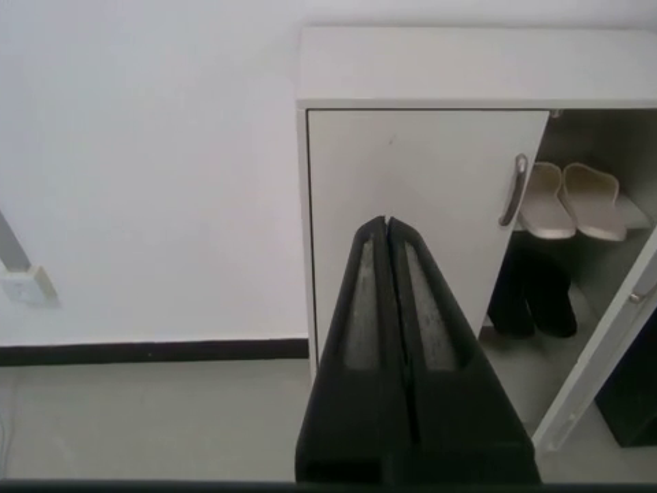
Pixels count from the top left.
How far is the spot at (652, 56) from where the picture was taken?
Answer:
21.3 inches
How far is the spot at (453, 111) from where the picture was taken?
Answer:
17.1 inches
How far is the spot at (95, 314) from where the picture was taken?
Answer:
39.5 inches
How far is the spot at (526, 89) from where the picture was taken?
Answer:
17.6 inches
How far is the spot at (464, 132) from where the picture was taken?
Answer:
17.6 inches
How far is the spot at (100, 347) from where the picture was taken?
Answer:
41.9 inches
